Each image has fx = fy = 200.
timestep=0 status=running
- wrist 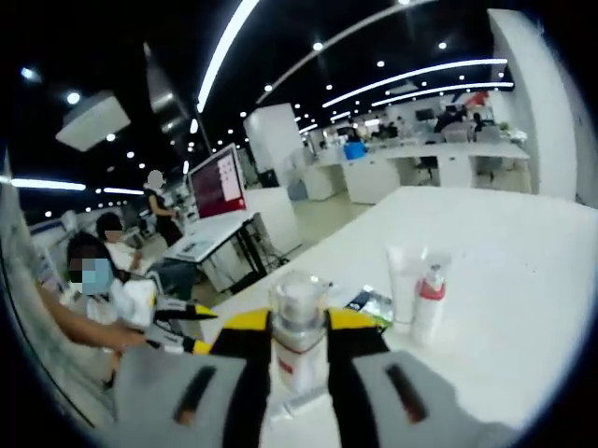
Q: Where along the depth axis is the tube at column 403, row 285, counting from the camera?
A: Approximately 0.24 m
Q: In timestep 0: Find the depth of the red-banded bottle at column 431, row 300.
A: Approximately 0.20 m
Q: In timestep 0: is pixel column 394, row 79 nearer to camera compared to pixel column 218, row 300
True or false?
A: False
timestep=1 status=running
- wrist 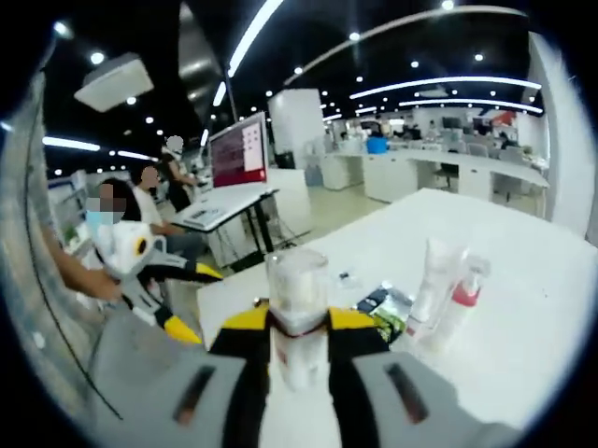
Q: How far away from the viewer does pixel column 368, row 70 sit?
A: Approximately 3.35 m
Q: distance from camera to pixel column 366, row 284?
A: Approximately 0.40 m
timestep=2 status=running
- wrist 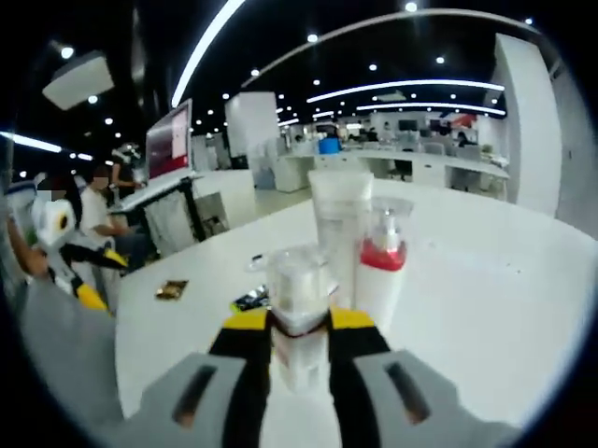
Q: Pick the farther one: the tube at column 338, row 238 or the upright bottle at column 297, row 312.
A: The tube
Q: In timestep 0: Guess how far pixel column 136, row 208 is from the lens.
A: Approximately 4.10 m
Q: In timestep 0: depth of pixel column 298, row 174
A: Approximately 4.45 m
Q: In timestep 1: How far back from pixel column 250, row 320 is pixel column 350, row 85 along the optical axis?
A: Approximately 4.25 m
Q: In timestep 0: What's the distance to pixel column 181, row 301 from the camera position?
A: Approximately 0.30 m
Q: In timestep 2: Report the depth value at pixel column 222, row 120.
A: Approximately 4.81 m
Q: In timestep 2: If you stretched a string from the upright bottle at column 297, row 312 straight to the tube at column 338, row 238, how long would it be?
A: Approximately 0.10 m
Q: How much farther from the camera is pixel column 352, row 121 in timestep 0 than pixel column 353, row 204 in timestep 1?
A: 2.19 m
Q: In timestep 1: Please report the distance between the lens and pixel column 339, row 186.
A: Approximately 3.81 m
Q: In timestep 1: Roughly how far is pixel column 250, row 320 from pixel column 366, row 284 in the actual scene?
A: Approximately 0.37 m
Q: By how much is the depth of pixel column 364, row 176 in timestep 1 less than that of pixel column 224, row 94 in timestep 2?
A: 0.94 m
